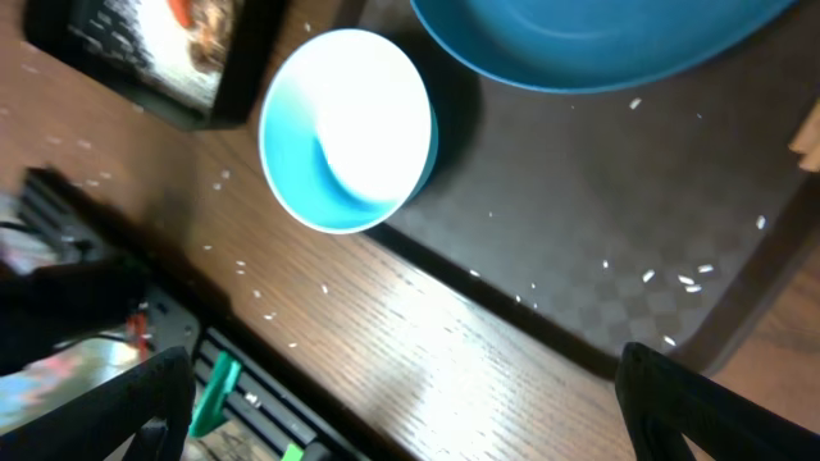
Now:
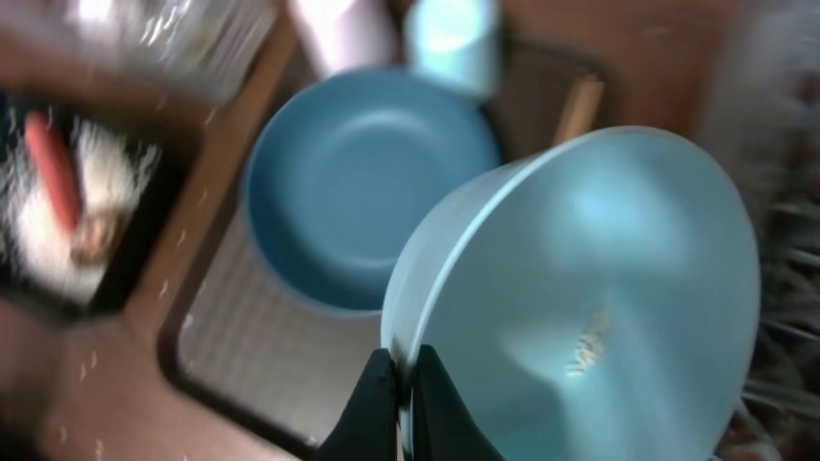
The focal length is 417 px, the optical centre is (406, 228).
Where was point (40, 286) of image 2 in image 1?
[167, 84]
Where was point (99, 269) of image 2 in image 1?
[217, 67]
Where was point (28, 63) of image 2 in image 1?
out of view
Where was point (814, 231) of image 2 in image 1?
out of view
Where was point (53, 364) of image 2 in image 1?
[189, 175]
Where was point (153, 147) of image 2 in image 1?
out of view
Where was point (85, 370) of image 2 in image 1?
[218, 183]
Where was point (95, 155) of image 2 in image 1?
out of view
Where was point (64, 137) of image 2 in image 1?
out of view
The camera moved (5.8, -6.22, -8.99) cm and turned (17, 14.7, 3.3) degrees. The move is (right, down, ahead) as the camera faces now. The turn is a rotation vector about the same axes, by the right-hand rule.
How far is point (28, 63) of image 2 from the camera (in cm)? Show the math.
Match in image 1: out of view, so can't triangulate
Estimated depth: about 47.0 cm
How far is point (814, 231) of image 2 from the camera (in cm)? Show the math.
Match in image 1: out of view, so can't triangulate
Estimated depth: about 30.3 cm
